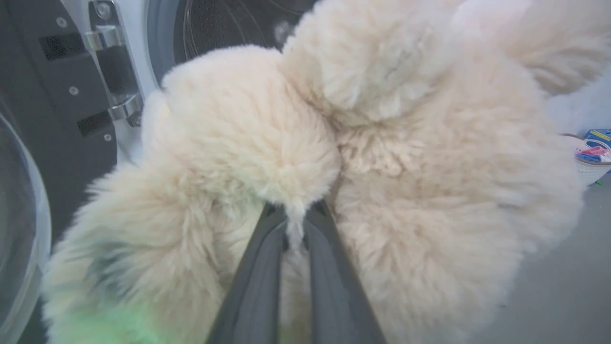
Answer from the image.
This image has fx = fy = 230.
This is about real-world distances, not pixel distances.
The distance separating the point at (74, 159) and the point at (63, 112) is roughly 0.05 meters.
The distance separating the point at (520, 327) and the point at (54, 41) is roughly 0.91 meters.
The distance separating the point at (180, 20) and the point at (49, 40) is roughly 0.12 meters.
